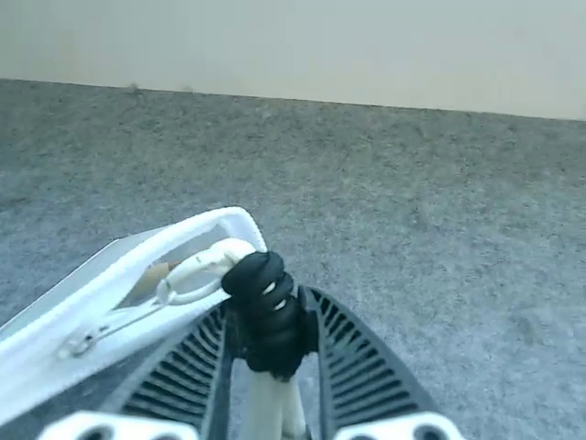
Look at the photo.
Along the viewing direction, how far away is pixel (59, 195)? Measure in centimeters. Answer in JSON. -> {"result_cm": 36}
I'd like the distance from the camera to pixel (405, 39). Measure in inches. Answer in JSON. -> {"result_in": 16}
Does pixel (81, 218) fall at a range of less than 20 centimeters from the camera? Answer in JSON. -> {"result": false}
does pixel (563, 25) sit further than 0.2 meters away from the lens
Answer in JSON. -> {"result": true}
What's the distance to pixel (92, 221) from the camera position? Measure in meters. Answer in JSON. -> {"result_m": 0.34}
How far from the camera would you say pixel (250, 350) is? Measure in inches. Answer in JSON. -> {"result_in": 5}
